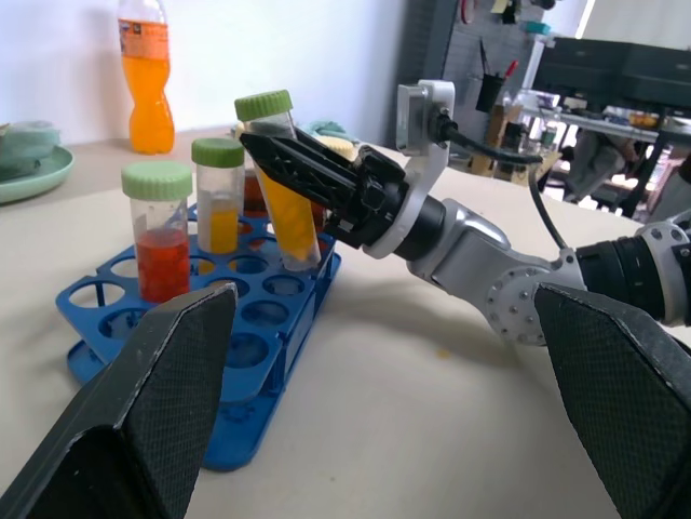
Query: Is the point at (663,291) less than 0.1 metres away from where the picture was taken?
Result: No
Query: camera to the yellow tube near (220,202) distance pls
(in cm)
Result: 27.9
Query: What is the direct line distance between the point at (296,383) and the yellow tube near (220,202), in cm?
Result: 12.6
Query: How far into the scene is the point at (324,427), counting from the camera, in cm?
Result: 22.4
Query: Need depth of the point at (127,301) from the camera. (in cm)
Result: 23.2
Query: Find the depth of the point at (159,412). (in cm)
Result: 6.4
